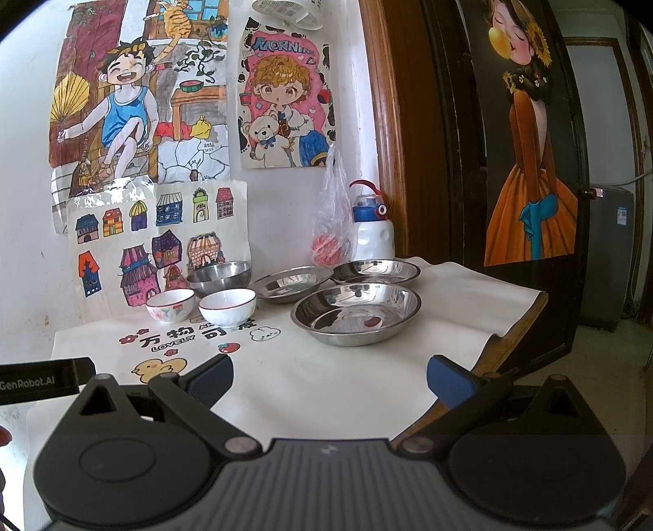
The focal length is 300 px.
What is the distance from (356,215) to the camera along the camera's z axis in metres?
0.651

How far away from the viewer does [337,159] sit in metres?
0.619

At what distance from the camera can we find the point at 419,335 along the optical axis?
1.132 feet

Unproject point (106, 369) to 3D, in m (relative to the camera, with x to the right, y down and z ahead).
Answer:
(-0.281, 0.107, 0.292)

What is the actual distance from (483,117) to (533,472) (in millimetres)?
1009

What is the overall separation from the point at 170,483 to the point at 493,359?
0.319 metres

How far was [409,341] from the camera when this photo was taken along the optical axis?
334mm

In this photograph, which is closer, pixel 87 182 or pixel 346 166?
pixel 87 182

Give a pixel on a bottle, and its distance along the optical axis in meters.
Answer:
(374, 229), 0.648 meters

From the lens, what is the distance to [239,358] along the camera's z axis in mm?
327

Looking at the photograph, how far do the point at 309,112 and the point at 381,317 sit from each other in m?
0.531

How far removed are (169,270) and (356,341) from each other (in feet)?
1.302

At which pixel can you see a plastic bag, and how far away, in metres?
(333,221), 0.631 metres

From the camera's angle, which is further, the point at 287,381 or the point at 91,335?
the point at 91,335

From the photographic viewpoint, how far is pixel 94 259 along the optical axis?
421 millimetres

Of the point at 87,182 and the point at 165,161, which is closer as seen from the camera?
the point at 87,182

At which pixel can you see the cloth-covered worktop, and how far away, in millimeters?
(469, 294), 455 millimeters

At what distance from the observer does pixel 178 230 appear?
518mm

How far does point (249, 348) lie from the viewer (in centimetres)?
34.9

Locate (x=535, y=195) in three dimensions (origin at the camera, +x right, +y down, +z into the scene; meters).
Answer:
(0.743, -0.319, 0.876)
